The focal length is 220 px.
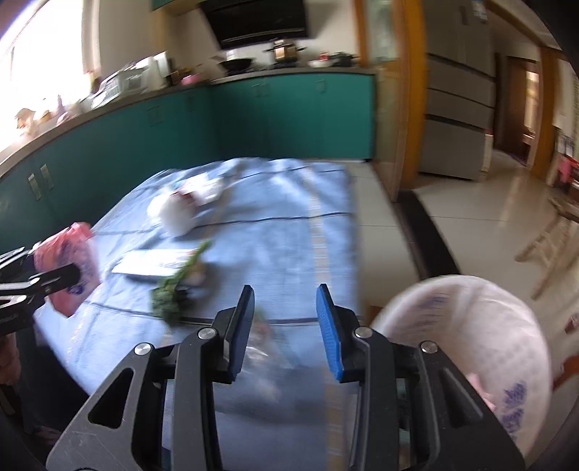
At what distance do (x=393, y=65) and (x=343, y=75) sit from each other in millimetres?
486

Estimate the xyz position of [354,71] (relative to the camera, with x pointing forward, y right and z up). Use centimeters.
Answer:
(126.0, 50.2, 119.6)

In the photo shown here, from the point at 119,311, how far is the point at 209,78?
2.342 meters

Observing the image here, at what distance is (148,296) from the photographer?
9.03 inches

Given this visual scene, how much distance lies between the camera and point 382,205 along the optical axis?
122.9 cm

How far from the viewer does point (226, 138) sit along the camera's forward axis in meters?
1.715

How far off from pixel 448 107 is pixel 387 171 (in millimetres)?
793

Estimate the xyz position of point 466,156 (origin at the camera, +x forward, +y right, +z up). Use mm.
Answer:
(1316, 1505, 652)

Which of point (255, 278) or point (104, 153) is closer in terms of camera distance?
point (255, 278)

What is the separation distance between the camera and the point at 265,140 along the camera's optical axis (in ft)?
5.602

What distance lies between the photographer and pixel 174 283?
213 millimetres

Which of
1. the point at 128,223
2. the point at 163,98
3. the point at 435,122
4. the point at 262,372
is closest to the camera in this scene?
the point at 262,372

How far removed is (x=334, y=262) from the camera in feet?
0.837

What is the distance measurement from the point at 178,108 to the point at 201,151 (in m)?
0.408

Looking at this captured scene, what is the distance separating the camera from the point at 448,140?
1279 millimetres

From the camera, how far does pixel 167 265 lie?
0.237 meters

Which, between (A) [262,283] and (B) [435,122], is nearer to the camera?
(A) [262,283]
